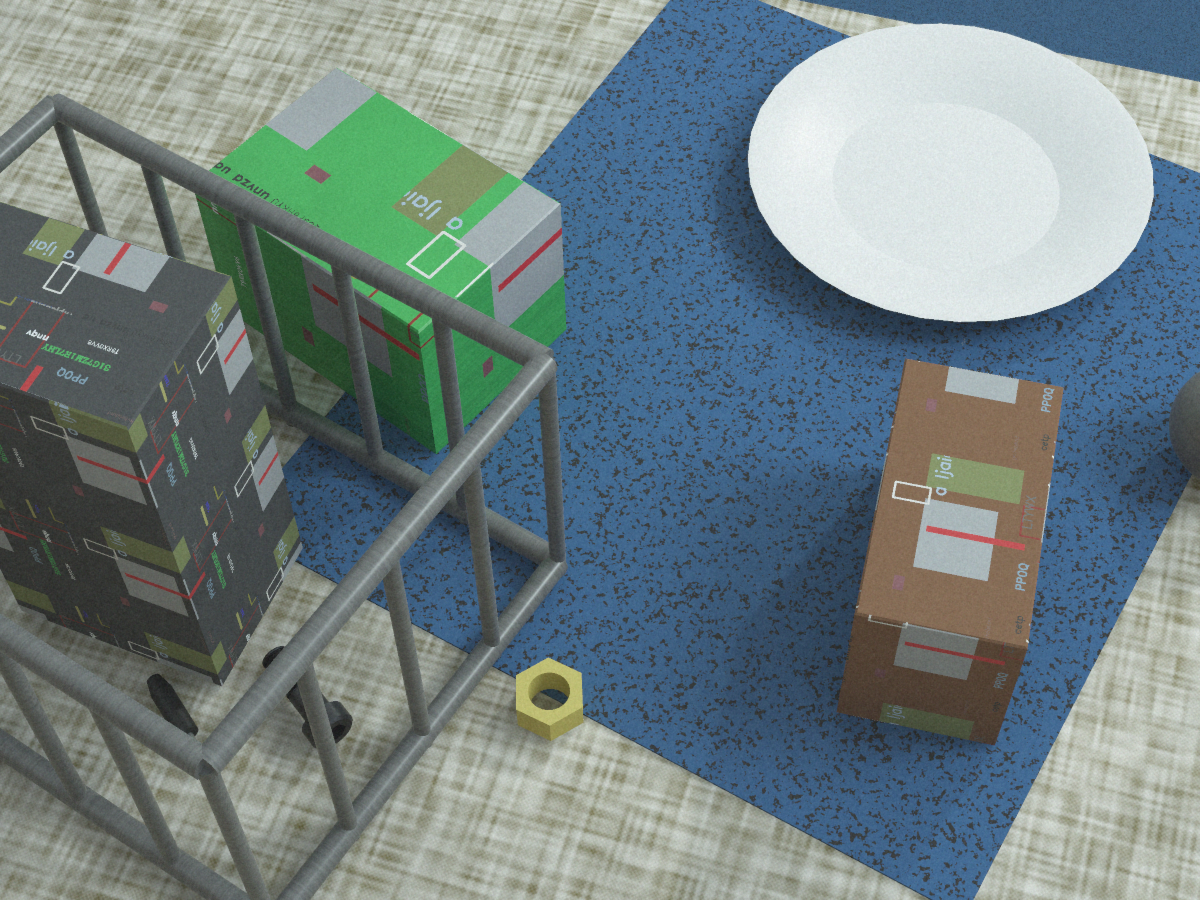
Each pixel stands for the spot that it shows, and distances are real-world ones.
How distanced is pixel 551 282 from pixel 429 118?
15.9 centimetres

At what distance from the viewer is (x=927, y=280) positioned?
88.1cm

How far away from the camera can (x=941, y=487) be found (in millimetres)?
734

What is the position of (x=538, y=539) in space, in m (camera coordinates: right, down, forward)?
(-0.025, 0.037, 0.802)

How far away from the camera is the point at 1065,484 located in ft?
2.715

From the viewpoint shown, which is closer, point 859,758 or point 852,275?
point 859,758

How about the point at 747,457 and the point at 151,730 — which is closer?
the point at 151,730

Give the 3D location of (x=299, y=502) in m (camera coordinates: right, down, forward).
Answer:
(-0.127, 0.022, 0.828)

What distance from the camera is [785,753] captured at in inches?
29.85

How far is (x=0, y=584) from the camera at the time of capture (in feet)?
2.652

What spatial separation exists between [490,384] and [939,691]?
23.9cm

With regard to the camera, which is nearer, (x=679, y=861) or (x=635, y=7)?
(x=679, y=861)

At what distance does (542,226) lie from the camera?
807 millimetres

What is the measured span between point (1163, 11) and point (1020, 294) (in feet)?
5.304

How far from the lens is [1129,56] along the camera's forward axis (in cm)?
229.9

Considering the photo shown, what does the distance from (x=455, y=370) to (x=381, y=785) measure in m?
0.159

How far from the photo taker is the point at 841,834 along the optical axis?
2.424ft
